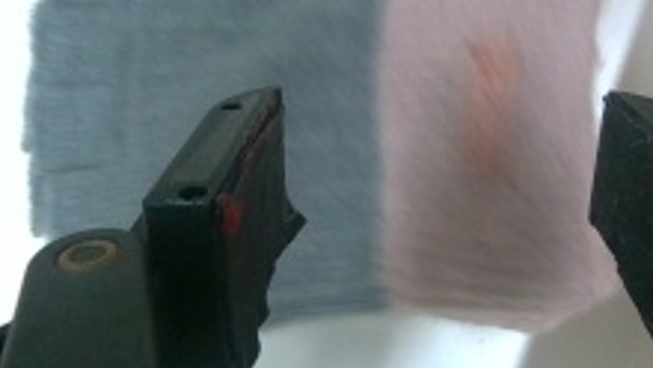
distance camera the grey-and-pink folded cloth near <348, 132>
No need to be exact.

approximately 19cm

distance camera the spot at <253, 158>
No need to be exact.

approximately 9cm

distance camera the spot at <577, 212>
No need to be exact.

approximately 18cm

